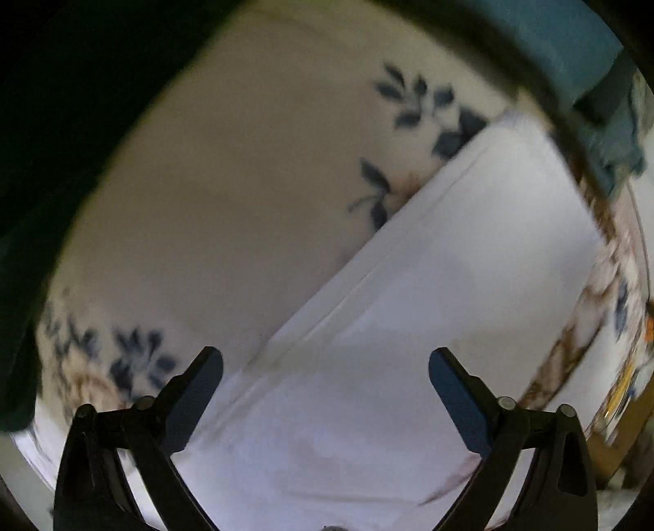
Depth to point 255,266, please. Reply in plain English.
From the viewpoint of this photo, point 255,266 is 12.3 cm away.

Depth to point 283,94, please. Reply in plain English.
From the viewpoint of this photo, point 283,94 is 11.5 cm away.

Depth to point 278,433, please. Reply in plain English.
From the viewpoint of this photo, point 278,433 is 13.0 cm away.

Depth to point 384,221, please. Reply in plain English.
From the viewpoint of this photo, point 384,221 is 12.8 cm away.

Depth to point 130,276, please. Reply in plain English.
From the viewpoint of this photo, point 130,276 is 11.7 cm away.

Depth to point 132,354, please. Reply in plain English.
From the viewpoint of this photo, point 132,354 is 12.1 cm away.

